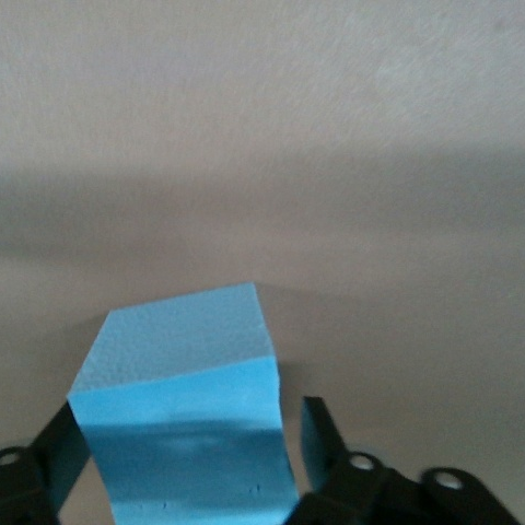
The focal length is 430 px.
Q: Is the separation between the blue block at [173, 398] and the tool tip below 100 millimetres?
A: Yep
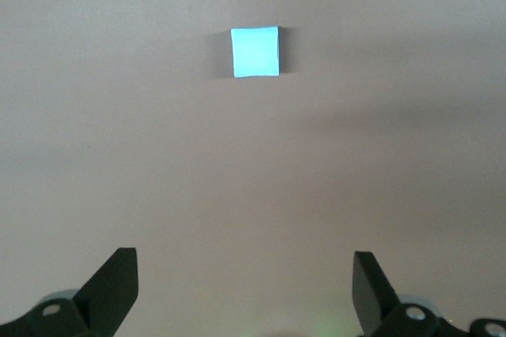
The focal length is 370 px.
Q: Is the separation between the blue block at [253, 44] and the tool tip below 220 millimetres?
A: Nope
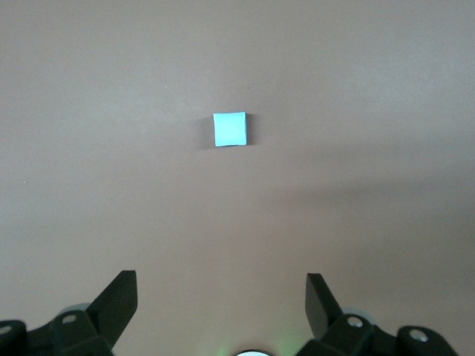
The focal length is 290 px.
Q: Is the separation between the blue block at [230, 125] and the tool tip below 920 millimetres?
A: Yep
